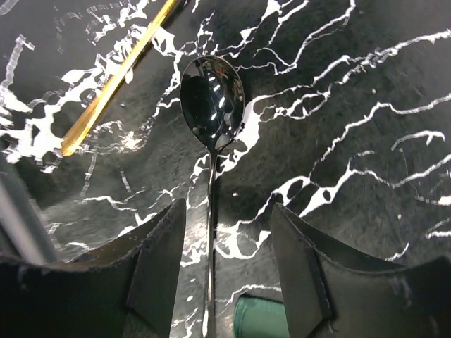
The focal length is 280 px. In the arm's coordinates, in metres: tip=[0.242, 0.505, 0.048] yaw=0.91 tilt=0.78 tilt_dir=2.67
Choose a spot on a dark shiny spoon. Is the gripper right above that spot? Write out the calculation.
Dark shiny spoon: pixel (212, 98)
Going straight down, the gripper lands at: (234, 196)
Gap right in the image ~ -0.008 m
Gap up in the image ~ 0.059 m
Image right, in the arm's axes = (cos(yaw), sin(yaw)) = (cos(0.91), sin(0.91)) = (0.614, 0.790)
Image up, in the arm's axes = (-sin(yaw), cos(yaw)) = (-0.790, 0.614)
Move = gap right * image right + gap up * image up = -0.008 * (0.614, 0.790) + 0.059 * (-0.790, 0.614) = (-0.052, 0.030) m
Goal = tip + move = (0.242, 0.505) + (-0.052, 0.030) = (0.190, 0.535) m
Distance to move = sqrt((-0.052)**2 + 0.030**2) = 0.060 m
Lined up (within 0.02 m)? 0.060 >= 0.02, so no
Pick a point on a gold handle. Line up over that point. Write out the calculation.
Gold handle: pixel (120, 70)
Going straight down, the gripper lands at: (234, 196)
Gap right in the image ~ -0.075 m
Gap up in the image ~ 0.084 m
Image right, in the arm's axes = (cos(yaw), sin(yaw)) = (cos(0.91), sin(0.91)) = (0.614, 0.790)
Image up, in the arm's axes = (-sin(yaw), cos(yaw)) = (-0.790, 0.614)
Move = gap right * image right + gap up * image up = -0.075 * (0.614, 0.790) + 0.084 * (-0.790, 0.614) = (-0.112, -0.008) m
Goal = tip + move = (0.242, 0.505) + (-0.112, -0.008) = (0.130, 0.497) m
Distance to move = sqrt((-0.112)**2 + (-0.008)**2) = 0.112 m
Lined up already (within 0.02 m)? 0.112 >= 0.02, so no
